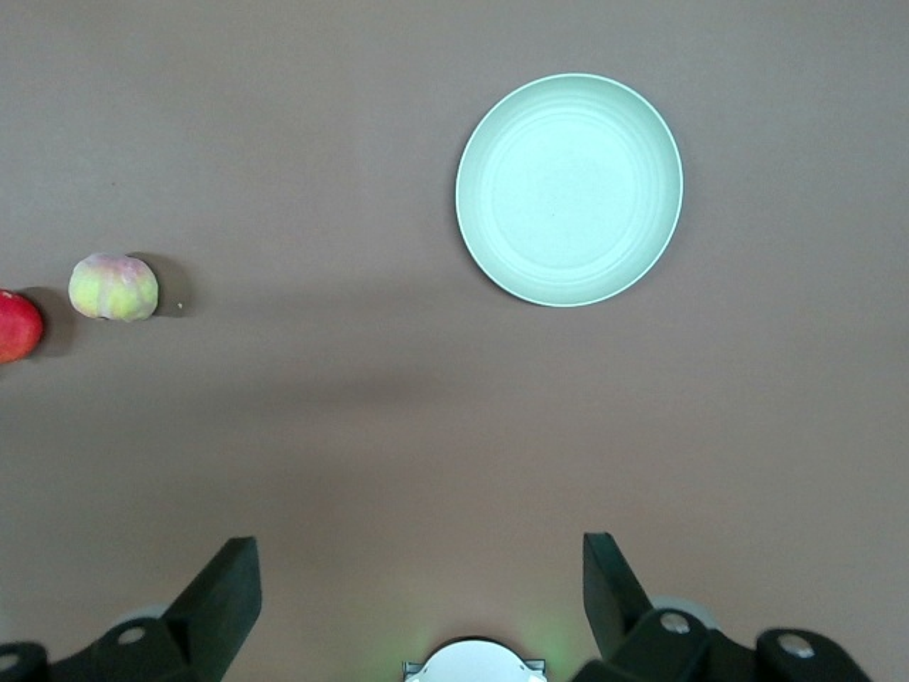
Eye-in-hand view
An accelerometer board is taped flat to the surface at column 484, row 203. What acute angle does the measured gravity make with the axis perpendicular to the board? 14°
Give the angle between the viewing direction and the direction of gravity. 14°
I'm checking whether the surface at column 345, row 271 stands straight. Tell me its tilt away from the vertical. 90°
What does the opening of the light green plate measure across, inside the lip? 21.1 centimetres
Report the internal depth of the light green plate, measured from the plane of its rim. 1.6 centimetres
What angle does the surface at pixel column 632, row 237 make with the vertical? 70°
